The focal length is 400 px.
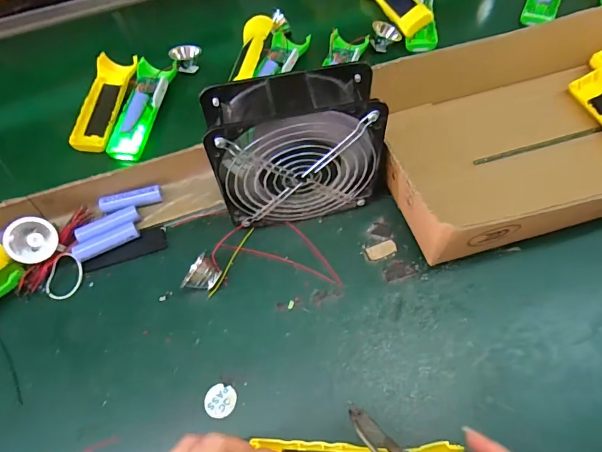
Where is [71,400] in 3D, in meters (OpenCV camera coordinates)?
(-0.202, 0.154, 0.356)

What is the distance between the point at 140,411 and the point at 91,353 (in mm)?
75

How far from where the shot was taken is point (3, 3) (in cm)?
68.0

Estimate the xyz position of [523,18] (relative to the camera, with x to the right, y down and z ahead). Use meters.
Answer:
(0.319, -0.298, 0.579)

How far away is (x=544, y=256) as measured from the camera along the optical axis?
395mm

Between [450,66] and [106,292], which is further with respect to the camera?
[450,66]

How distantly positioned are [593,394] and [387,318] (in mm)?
180

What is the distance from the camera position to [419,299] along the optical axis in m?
0.384

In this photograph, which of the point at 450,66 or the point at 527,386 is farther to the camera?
the point at 450,66

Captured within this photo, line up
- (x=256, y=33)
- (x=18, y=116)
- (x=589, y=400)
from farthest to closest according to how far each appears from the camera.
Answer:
(x=18, y=116)
(x=256, y=33)
(x=589, y=400)

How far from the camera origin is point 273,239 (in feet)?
1.405

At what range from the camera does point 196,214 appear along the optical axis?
44.9 centimetres

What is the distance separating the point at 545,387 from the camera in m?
0.341

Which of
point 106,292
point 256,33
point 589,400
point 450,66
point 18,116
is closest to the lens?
point 589,400

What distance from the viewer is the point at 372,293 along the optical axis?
39.0 centimetres

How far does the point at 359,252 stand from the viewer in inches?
16.21

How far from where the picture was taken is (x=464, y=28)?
0.968m

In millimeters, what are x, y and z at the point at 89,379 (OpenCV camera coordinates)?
(-191, 138, 364)

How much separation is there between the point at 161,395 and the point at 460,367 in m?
0.264

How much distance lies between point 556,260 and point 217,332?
33.4cm

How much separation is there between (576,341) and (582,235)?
0.349ft

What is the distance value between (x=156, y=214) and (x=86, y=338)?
0.142 meters
